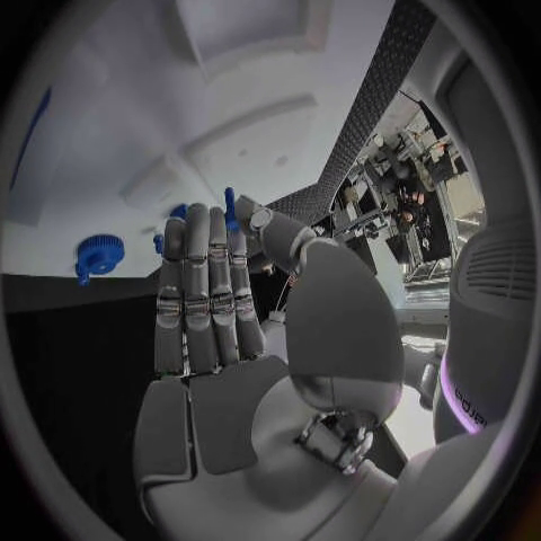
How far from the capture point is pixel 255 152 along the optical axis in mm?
129

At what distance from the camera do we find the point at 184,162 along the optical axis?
0.10m

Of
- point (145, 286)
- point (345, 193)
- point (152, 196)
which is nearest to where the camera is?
point (152, 196)

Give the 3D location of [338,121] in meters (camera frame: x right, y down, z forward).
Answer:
(0.078, -0.130, 0.123)

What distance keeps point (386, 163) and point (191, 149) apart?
3.02 meters

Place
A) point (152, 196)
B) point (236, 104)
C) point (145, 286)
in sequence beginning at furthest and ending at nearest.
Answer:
point (145, 286) > point (152, 196) > point (236, 104)

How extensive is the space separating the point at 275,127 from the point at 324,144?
0.08 metres

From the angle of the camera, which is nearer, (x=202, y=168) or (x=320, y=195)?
(x=202, y=168)

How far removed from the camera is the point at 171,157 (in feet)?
0.30

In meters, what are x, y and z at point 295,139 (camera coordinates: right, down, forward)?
(0.030, -0.108, 0.132)

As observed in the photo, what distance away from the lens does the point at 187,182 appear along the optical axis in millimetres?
124

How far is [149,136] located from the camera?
0.07 metres

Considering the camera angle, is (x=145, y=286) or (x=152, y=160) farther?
(x=145, y=286)

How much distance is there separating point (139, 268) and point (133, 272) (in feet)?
0.04

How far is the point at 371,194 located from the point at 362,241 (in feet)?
1.13

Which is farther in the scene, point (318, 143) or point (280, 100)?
point (318, 143)

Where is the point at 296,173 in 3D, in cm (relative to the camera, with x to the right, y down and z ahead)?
(4.3, -11.1, 19.7)

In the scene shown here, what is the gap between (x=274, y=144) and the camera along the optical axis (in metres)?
0.13

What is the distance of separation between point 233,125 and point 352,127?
156 mm

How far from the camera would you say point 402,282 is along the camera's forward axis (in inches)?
110.92

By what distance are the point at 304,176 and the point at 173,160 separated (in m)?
0.19

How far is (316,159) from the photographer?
182 millimetres

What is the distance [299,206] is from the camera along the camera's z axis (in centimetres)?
34.6
